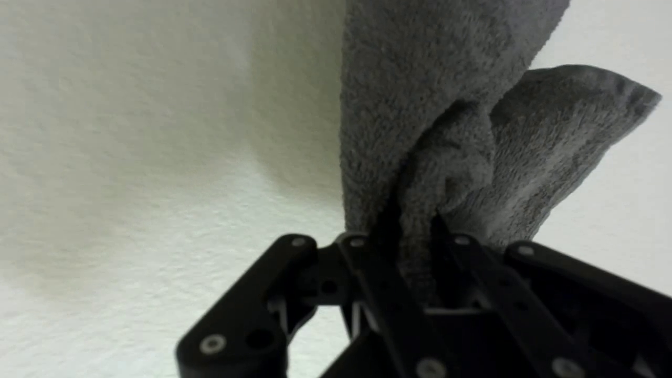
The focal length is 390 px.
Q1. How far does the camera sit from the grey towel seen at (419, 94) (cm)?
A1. 13.3

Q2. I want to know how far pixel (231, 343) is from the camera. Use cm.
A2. 8.4

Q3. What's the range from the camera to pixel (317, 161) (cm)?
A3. 25.7

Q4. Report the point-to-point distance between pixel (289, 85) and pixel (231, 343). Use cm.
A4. 18.0

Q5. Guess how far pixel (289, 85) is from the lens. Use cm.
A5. 23.5

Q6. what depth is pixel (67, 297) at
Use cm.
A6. 23.8

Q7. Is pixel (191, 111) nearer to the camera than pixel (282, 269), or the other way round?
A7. pixel (282, 269)

